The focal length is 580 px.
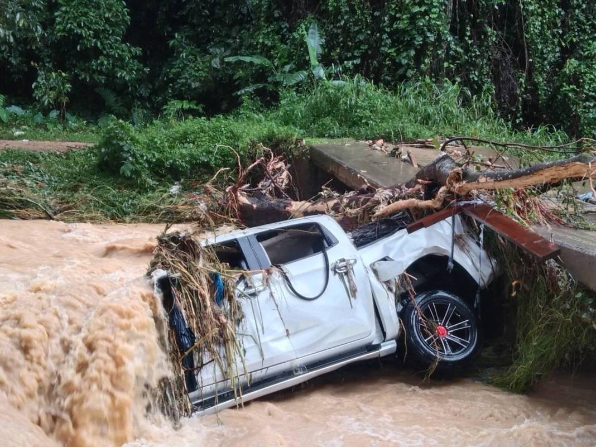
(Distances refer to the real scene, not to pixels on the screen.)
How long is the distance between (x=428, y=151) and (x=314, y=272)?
252 inches

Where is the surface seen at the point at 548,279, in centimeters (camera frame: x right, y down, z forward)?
(239, 54, 557)

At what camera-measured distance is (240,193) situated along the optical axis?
29.6 feet

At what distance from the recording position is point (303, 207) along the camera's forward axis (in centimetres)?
835

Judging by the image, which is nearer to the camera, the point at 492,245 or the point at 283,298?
the point at 283,298

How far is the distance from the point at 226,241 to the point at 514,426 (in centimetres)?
305

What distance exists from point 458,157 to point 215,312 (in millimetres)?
5148

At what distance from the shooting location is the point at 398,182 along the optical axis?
831 centimetres

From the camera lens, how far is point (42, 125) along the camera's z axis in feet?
55.3

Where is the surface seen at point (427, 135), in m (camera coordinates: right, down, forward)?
(2.70, -1.82, 12.13)

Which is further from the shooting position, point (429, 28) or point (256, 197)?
point (429, 28)

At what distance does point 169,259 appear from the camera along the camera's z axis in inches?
206

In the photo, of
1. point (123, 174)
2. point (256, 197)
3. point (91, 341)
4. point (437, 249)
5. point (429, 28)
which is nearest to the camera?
point (91, 341)

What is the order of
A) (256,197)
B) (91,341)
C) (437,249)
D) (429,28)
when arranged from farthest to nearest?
(429,28) > (256,197) > (437,249) > (91,341)

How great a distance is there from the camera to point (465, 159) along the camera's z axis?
6.98 m

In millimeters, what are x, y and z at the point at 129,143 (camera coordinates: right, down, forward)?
(-3241, -1532, 11211)

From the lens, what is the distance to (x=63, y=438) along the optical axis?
4.43 metres

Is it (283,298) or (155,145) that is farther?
(155,145)

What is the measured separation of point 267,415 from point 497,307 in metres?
3.07

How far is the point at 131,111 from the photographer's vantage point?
18.5 metres

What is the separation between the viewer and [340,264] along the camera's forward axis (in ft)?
18.5

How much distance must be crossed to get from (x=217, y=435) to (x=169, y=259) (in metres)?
1.56

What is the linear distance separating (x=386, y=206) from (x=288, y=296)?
78.4 inches
